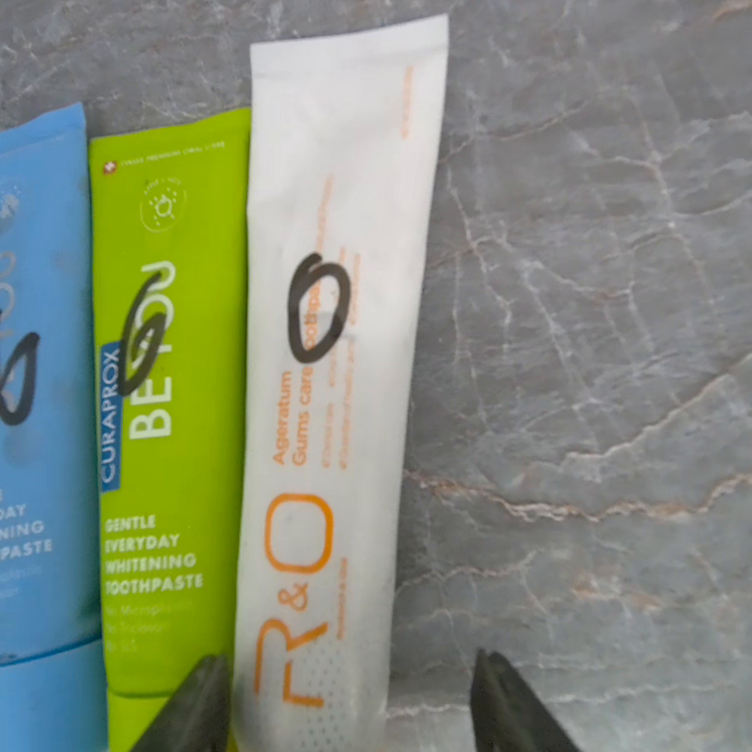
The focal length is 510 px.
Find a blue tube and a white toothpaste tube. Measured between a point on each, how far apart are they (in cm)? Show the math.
Blue tube: pixel (11, 179), depth ≈ 13.4 cm
White toothpaste tube: pixel (350, 92), depth ≈ 11.9 cm
Difference in the image plane ≈ 9.2 cm
Depth difference = 13.4 - 11.9 = 1.5 cm
Distance = √(difference in the image plane² + depth difference²) = √(9.2² + 1.5²) = 9.3 cm
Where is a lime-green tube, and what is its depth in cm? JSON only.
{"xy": [166, 176], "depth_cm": 12.9}
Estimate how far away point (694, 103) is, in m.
0.121
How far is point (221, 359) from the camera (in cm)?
11.5
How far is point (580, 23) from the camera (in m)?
0.127
